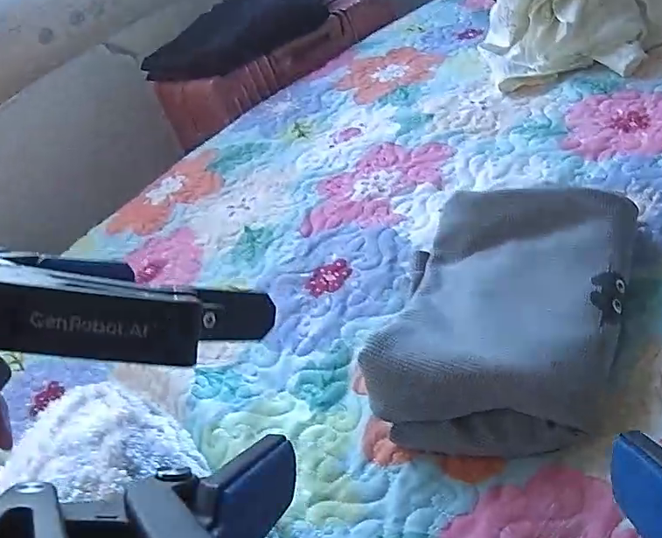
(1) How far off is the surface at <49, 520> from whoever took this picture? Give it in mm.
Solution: About 78 millimeters from the camera.
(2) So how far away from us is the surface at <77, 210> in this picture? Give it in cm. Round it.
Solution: Roughly 121 centimeters.
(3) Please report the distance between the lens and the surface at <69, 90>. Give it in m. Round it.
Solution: 1.15 meters or so.
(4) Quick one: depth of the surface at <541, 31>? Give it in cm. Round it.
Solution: Roughly 78 centimeters.
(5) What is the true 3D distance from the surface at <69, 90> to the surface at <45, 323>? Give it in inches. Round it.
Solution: Estimated: 44 inches.
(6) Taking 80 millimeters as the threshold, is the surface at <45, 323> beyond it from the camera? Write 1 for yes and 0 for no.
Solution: 1
